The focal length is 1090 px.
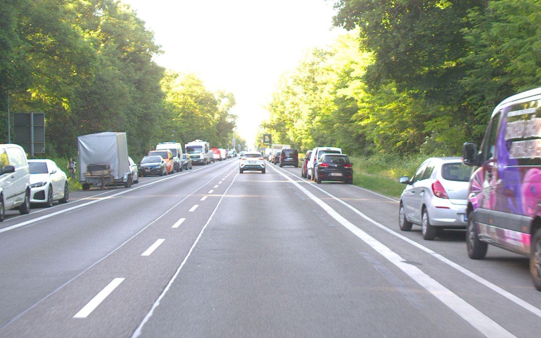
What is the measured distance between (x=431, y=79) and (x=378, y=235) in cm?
2818

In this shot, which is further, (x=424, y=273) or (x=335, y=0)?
(x=335, y=0)

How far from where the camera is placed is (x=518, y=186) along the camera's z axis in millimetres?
13461

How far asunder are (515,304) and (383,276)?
2.45m

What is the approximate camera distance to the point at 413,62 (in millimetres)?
47237

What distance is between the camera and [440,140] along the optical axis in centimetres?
6695

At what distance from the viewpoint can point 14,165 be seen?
26.9 m

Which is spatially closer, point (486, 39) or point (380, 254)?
point (380, 254)

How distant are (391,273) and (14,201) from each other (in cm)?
1459

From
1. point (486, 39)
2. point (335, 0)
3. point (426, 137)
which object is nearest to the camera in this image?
point (486, 39)

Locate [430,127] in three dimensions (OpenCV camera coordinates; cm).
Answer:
(1047, -271, 7159)

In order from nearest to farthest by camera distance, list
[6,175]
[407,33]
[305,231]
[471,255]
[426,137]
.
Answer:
1. [471,255]
2. [305,231]
3. [6,175]
4. [407,33]
5. [426,137]

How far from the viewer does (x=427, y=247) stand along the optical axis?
702 inches

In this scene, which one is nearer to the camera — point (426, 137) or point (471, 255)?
point (471, 255)

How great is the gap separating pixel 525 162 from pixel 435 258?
302 cm

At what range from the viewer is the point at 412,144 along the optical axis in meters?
80.0

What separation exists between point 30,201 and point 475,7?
2372 cm

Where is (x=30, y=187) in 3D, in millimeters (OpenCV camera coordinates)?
(-6147, 461, 27920)

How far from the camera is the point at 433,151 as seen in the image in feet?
221

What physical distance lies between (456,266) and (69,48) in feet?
153

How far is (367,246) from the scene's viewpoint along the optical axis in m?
17.8

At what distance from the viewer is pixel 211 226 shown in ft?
72.8

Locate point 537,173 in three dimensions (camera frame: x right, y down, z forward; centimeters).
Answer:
(311, 6, 1273)
